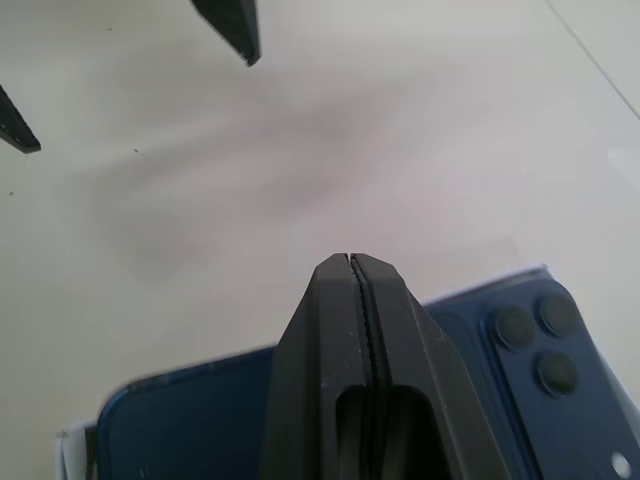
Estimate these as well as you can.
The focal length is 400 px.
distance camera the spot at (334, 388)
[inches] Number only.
2.2

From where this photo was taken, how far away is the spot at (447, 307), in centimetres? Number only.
11.6

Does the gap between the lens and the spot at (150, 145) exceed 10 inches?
no

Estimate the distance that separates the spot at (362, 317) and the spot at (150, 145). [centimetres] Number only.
14.4

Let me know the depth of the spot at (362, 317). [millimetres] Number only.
69

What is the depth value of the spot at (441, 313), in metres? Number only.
0.115

